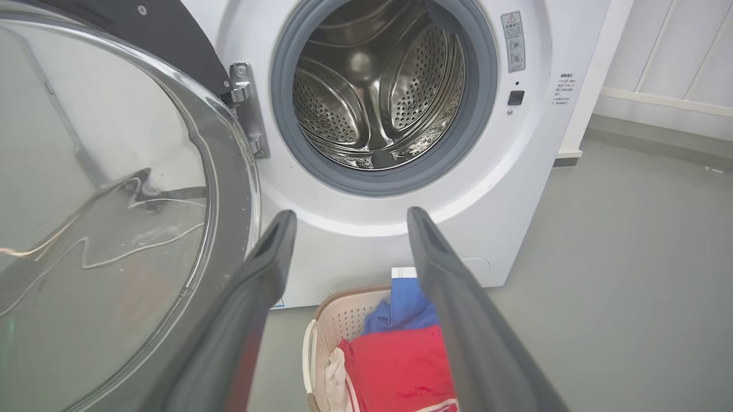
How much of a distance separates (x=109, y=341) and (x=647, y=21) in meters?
2.168

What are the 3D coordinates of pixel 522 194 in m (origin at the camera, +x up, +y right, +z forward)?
(0.007, 0.301, 0.524)

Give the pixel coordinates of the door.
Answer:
(115,229)

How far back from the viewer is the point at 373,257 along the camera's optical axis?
0.581m

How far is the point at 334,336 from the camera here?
1.820 ft

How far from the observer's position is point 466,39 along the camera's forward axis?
0.393 metres

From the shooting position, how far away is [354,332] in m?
0.580

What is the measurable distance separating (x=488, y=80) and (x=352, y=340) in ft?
1.736

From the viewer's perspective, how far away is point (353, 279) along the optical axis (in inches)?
24.12

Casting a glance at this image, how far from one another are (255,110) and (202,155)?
0.503ft

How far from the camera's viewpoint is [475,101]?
443 mm

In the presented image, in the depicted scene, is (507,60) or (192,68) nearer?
(192,68)

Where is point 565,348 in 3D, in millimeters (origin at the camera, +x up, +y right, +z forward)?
(-323, 434, 581)

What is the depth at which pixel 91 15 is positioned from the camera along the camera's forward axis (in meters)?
0.196

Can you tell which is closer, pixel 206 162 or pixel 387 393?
pixel 206 162

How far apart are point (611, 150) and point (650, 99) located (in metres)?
0.442

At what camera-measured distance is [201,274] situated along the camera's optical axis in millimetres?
325

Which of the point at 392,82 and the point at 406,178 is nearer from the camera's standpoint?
the point at 406,178
